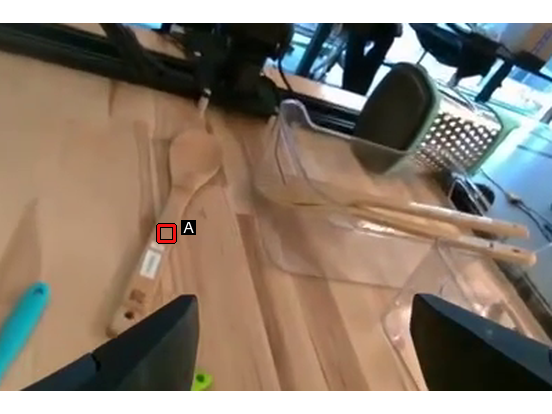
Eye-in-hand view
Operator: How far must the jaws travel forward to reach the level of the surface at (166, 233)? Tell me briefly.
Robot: 29.5 cm or so.
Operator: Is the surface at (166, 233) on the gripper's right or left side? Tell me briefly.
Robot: Left, no doubt.
